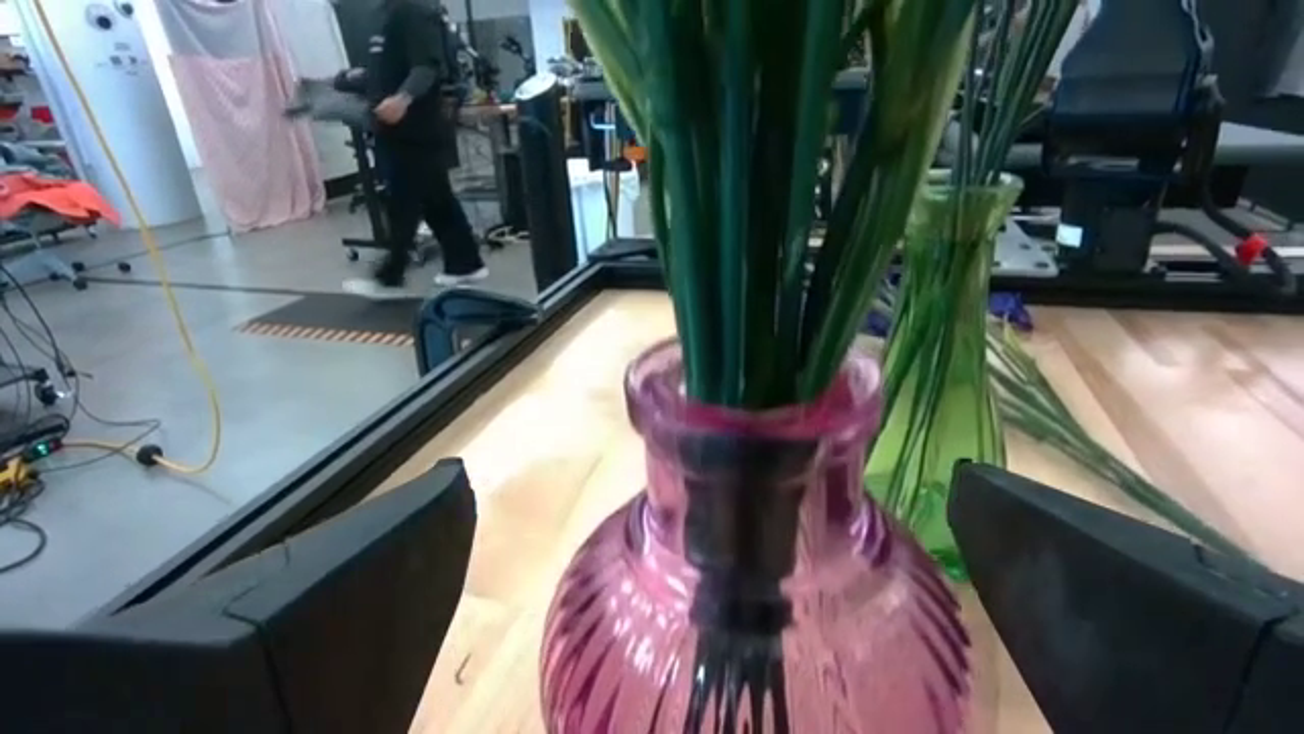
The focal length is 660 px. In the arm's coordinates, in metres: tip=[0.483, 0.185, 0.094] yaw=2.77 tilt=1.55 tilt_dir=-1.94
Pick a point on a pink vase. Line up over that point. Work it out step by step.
Pink vase: at (754, 614)
Spot straight below the gripper: below the picture
Gap right in the picture ≈ 0.004 m
Gap up in the picture ≈ -0.019 m (measured parallel to the ground, though from here the point appears above the landing spot)
Picture right, in the arm's axes = (cos(yaw), sin(yaw)) = (cos(2.77), sin(2.77)) = (-0.932, 0.363)
Picture up, in the arm's axes = (-sin(yaw), cos(yaw)) = (-0.363, -0.932)
Move = gap right * picture right + gap up * picture up = 0.004 * (-0.932, 0.363) + (-0.019) * (-0.363, -0.932) = (0.003, 0.019) m
New position = tip + move = (0.483, 0.185) + (0.003, 0.019) = (0.486, 0.204) m
Length of the move = sqrt(0.003^2 + 0.019^2) = 0.019 m
Lined up already (within 0.02 m)? 0.019 < 0.02, so yes
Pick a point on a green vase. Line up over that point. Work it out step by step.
Green vase: at (940, 431)
Spot straight below the gripper: below the picture
Gap right in the picture ≈ 0.078 m
Gap up in the picture ≈ 0.095 m
Picture right, in the arm's axes = (cos(yaw), sin(yaw)) = (cos(2.77), sin(2.77)) = (-0.932, 0.363)
Picture up, in the arm's axes = (-sin(yaw), cos(yaw)) = (-0.363, -0.932)
Move = gap right * picture right + gap up * picture up = 0.078 * (-0.932, 0.363) + 0.095 * (-0.363, -0.932) = (-0.107, -0.060) m
New position = tip + move = (0.483, 0.185) + (-0.107, -0.060) = (0.376, 0.125) m
Length of the move = sqrt((-0.107)^2 + (-0.060)^2) = 0.123 m
Lined up already (within 0.02 m)? 0.123 >= 0.02, so no
